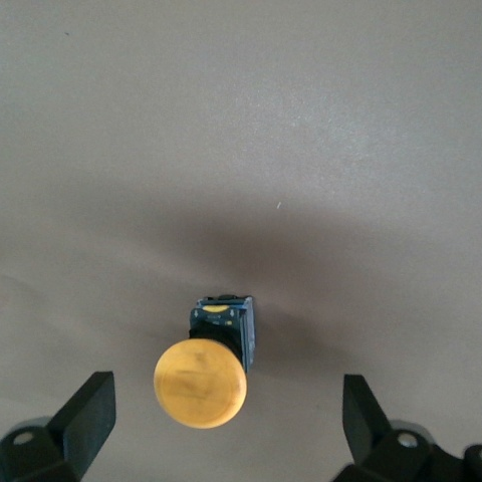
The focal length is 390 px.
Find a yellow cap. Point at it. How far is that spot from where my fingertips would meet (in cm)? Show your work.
Where the fingertips would meet: at (233, 384), depth ≈ 16.4 cm
Yellow cap: at (199, 377), depth ≈ 15.2 cm
Ahead = object depth - fingertip depth = 15.2 - 16.4 = -1.2 cm
Right of the fingertips ≈ -1.2 cm
Down from the fingertips ≈ -0.7 cm
Straight-line distance = sqrt(ahead^2 + right^2 + down^2) = sqrt((-1.2)^2 + (-1.2)^2 + (-0.7)^2) = 1.8 cm
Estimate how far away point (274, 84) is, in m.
0.21
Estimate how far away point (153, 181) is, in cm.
22.3
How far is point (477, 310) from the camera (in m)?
0.22
